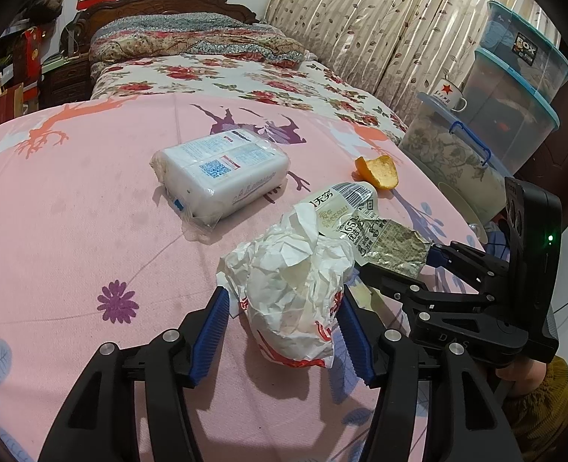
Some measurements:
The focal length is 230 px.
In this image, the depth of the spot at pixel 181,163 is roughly 0.139 meters.
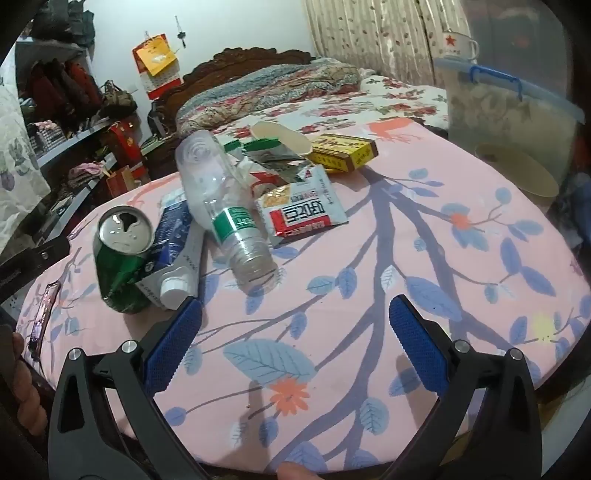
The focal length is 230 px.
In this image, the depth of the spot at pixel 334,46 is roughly 1.588 meters.
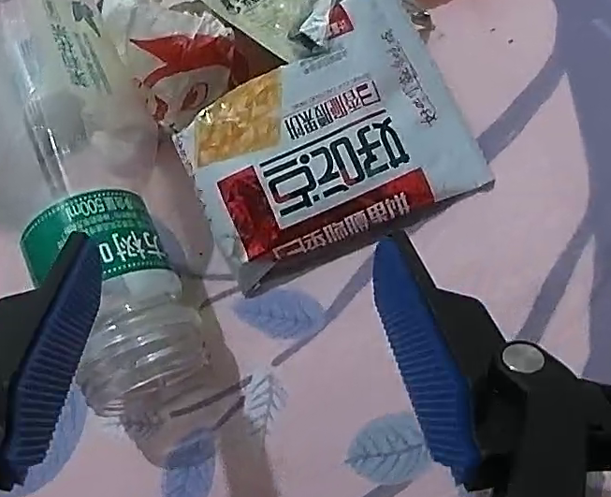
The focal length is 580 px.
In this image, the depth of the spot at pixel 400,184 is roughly 0.166 meters.
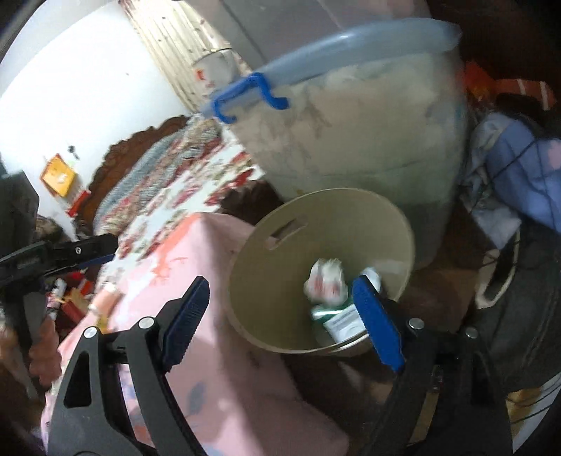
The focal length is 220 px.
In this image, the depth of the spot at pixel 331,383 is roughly 0.265 meters.
